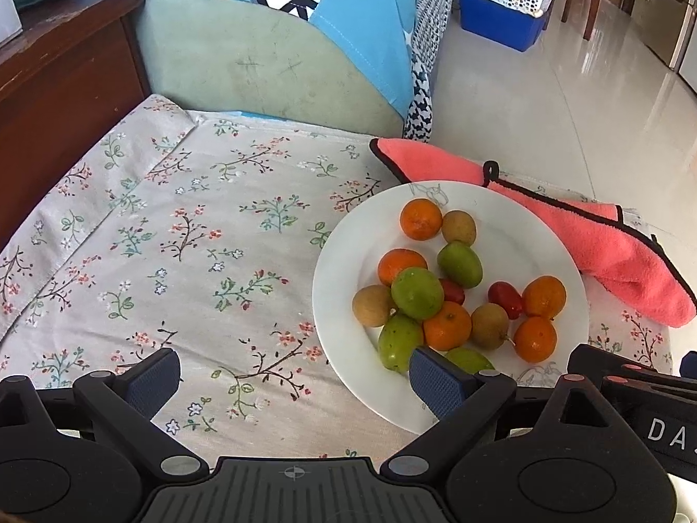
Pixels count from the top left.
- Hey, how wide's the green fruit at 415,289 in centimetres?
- 2.9 centimetres
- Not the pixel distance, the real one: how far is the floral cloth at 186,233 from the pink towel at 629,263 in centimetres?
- 37.8 centimetres
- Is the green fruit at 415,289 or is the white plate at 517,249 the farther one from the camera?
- the white plate
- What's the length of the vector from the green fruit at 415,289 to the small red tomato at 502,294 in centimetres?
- 7.1 centimetres
